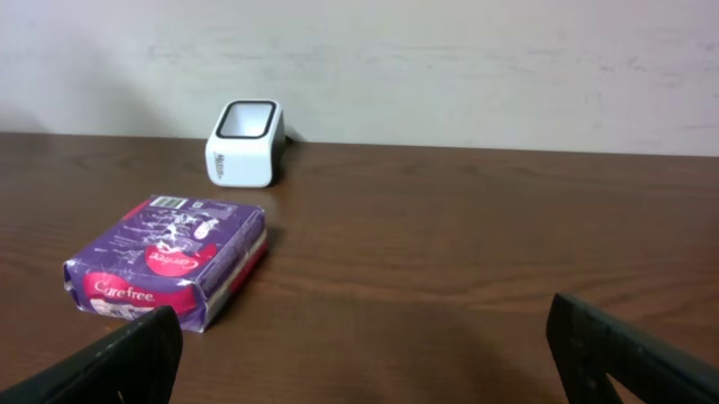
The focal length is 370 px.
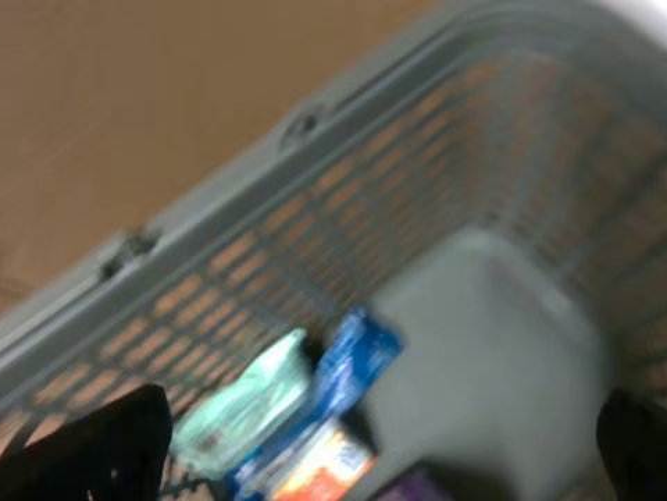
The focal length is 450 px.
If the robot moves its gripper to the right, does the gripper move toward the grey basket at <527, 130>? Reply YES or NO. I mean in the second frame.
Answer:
YES.
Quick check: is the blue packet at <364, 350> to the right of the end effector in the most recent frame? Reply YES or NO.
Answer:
NO.
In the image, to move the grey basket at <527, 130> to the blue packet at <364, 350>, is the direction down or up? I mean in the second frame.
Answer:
Down.
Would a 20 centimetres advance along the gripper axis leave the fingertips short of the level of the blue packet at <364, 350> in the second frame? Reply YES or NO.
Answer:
YES.
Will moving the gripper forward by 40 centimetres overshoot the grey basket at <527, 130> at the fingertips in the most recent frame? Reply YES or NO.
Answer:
YES.
